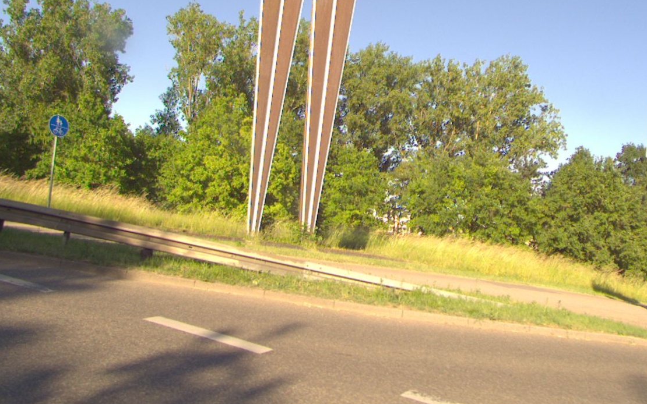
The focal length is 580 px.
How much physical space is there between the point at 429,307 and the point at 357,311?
134cm

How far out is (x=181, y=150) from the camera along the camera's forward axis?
200 feet

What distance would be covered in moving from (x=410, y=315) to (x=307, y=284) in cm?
180

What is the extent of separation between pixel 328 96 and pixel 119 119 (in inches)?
1643

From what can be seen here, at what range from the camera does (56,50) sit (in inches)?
2803

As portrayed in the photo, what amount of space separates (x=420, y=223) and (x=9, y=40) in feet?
171

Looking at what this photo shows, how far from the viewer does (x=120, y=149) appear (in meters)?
57.6

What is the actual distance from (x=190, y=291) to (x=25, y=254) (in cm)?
262

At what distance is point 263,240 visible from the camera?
19.6m

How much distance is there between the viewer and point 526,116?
72.4 metres

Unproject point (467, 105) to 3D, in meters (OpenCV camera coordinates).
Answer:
(18.07, -11.60, 70.64)

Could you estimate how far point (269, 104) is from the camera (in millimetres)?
21812

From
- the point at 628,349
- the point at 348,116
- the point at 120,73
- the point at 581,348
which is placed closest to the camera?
the point at 581,348

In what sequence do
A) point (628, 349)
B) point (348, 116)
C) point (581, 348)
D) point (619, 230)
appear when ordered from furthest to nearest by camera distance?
1. point (348, 116)
2. point (619, 230)
3. point (628, 349)
4. point (581, 348)

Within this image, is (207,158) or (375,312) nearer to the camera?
(375,312)

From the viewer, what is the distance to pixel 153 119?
7862 centimetres

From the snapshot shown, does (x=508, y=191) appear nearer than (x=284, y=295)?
No

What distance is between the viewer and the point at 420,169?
72.3 m

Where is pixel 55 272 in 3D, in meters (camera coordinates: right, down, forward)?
(-3.82, 0.98, 8.56)

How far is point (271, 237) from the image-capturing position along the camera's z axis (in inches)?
889

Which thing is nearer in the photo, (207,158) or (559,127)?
(207,158)

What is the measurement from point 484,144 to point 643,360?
218 feet

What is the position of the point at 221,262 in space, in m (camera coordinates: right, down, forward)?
(-1.60, 0.93, 9.31)
